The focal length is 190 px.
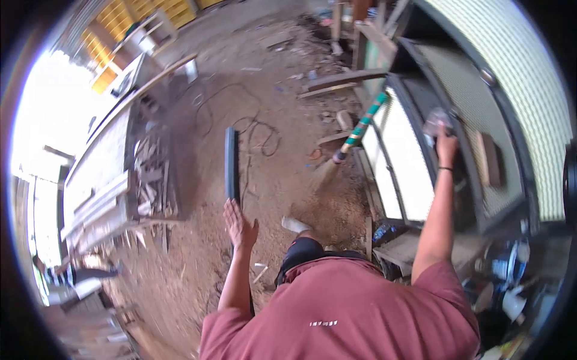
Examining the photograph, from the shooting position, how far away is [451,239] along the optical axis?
317 millimetres

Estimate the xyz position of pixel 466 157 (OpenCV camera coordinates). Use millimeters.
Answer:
(388, -65, 279)

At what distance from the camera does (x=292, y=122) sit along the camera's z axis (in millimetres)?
1631

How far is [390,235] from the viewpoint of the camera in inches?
51.32

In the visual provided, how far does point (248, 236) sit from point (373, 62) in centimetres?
139.5

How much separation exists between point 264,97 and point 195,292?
6.716 feet

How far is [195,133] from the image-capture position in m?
1.70

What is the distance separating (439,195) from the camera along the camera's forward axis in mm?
372

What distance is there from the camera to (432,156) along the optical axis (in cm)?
45.0

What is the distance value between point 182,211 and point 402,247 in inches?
72.34

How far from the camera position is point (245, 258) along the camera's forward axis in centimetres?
55.6

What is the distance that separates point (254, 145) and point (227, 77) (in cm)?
104.5

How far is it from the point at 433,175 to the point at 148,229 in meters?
2.13

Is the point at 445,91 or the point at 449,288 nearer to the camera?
the point at 449,288

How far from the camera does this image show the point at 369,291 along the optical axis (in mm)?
261

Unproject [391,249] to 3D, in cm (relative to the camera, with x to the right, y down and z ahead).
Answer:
(63.4, 42.4, 105.7)

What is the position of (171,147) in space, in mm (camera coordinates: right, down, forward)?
(-1352, -417, 1644)

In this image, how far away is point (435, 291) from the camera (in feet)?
0.70

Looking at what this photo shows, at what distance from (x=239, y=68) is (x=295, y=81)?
30.33 inches
